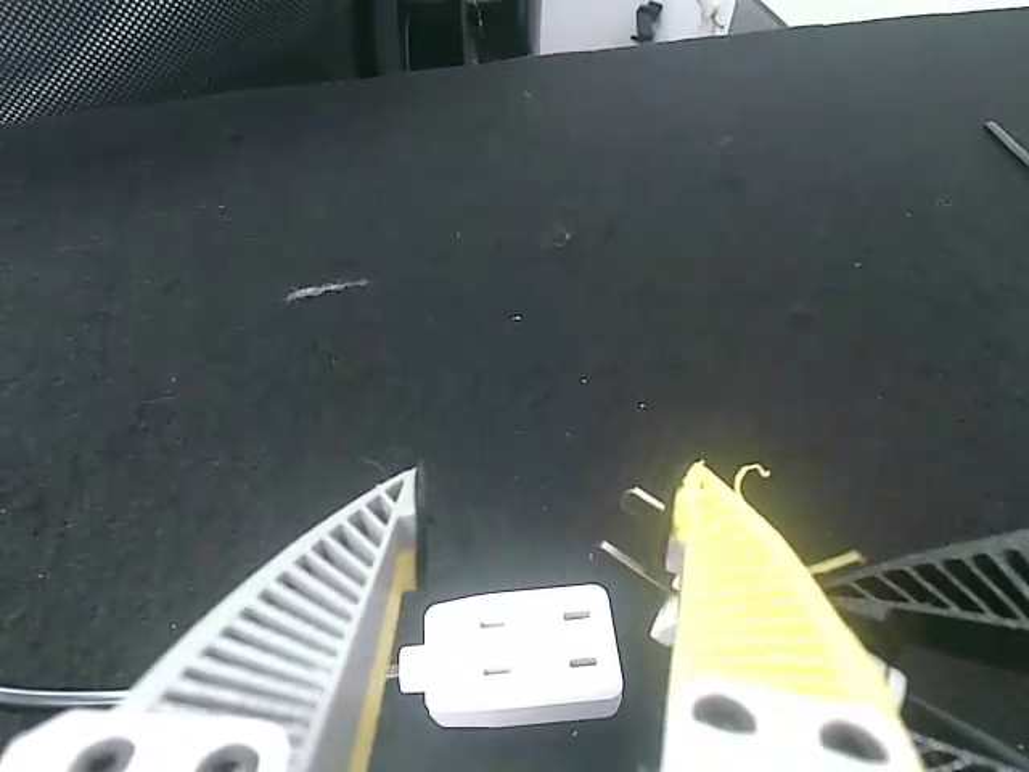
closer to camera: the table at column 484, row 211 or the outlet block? the outlet block
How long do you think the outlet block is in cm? 5.6 centimetres
